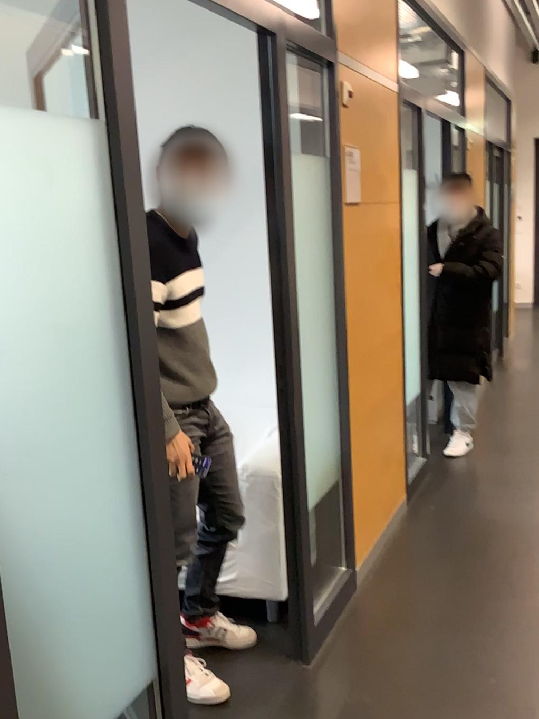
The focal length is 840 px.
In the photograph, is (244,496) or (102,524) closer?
(102,524)

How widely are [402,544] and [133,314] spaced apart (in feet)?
8.28

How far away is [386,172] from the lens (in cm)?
411

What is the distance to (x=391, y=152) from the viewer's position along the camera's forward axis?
4180mm

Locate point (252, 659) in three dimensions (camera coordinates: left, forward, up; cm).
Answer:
(6, 293, -106)

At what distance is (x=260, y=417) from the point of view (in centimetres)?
394

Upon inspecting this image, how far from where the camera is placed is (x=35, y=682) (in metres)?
1.50

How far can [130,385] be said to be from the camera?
5.97ft

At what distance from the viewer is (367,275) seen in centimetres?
381

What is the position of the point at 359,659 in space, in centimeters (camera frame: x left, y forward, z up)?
(-31, 290, -104)

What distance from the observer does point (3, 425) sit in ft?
4.67

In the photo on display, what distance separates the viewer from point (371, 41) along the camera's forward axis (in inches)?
153

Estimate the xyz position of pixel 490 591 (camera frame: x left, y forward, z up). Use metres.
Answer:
(-0.89, 3.38, -0.93)

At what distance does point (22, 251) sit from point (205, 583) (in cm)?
183

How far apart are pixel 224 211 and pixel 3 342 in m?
2.54

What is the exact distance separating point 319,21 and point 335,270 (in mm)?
904

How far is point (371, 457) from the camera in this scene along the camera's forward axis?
12.6 feet

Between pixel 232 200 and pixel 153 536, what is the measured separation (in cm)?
226

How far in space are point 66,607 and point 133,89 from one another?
272 cm

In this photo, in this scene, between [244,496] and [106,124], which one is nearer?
[106,124]
